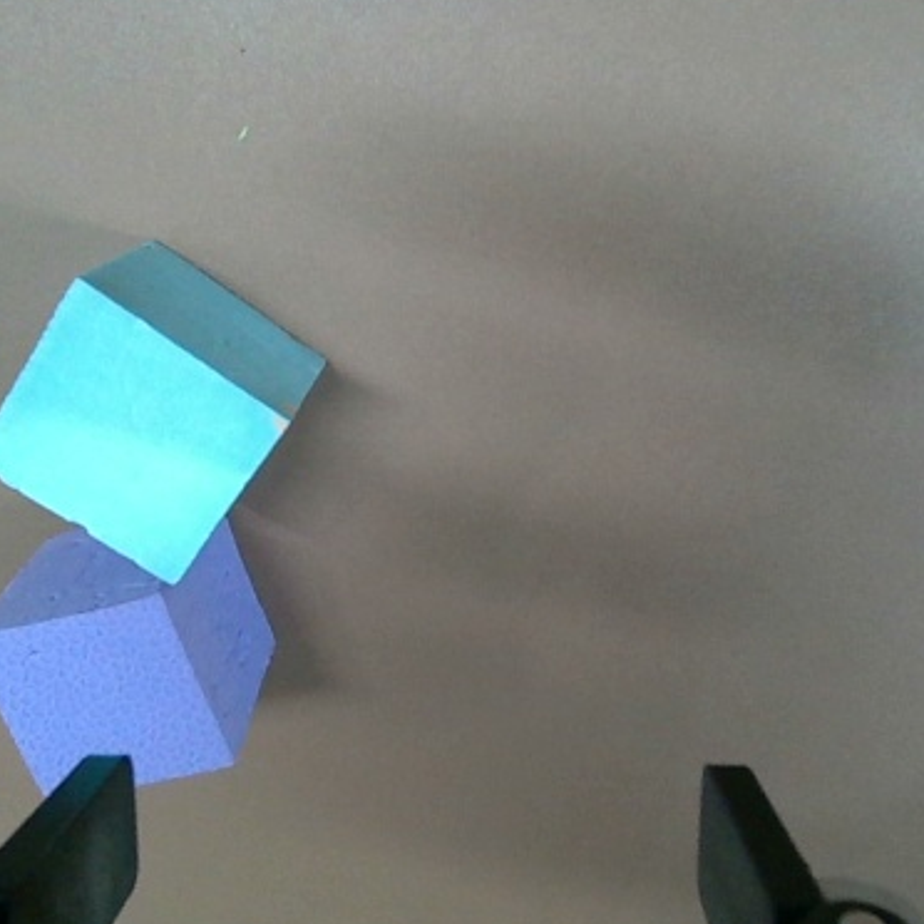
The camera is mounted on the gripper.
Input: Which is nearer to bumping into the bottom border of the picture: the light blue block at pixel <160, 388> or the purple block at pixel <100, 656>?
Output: The purple block
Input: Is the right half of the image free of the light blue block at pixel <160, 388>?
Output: Yes
